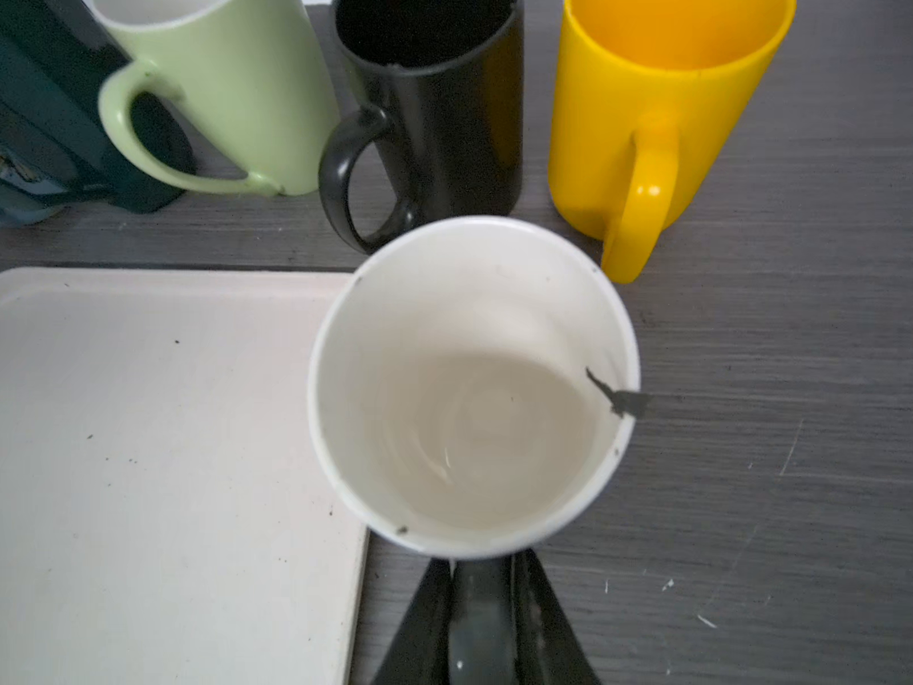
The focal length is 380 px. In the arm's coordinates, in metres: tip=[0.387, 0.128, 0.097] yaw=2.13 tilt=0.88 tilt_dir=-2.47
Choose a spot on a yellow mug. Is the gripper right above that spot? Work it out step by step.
Yellow mug: pixel (625, 144)
Going straight down, the gripper lands at: (480, 565)
Gap right in the image ≈ 0.057 m
Gap up in the image ≈ 0.138 m
Image right, in the arm's axes = (cos(yaw), sin(yaw)) = (cos(2.13), sin(2.13)) = (-0.531, 0.848)
Image up, in the arm's axes = (-sin(yaw), cos(yaw)) = (-0.848, -0.531)
Move = gap right × image right + gap up × image up = 0.057 × (-0.531, 0.848) + 0.138 × (-0.848, -0.531) = (-0.147, -0.025) m
Target = tip + move = (0.387, 0.128) + (-0.147, -0.025) = (0.240, 0.103) m
Length of the move = √((-0.147)² + (-0.025)²) = 0.149 m
Lined up (within 0.02 m)? 0.149 ≥ 0.02, so no
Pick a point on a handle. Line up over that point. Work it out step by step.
Handle: pixel (134, 79)
Going straight down, the gripper lands at: (480, 565)
Gap right in the image ≈ -0.143 m
Gap up in the image ≈ 0.170 m
Image right, in the arm's axes = (cos(yaw), sin(yaw)) = (cos(2.13), sin(2.13)) = (-0.531, 0.848)
Image up, in the arm's axes = (-sin(yaw), cos(yaw)) = (-0.848, -0.531)
Move = gap right × image right + gap up × image up = -0.143 × (-0.531, 0.848) + 0.170 × (-0.848, -0.531) = (-0.068, -0.212) m
Target = tip + move = (0.387, 0.128) + (-0.068, -0.212) = (0.319, -0.084) m
Length of the move = √((-0.068)² + (-0.212)²) = 0.223 m
Lined up already (within 0.02 m)? 0.223 ≥ 0.02, so no
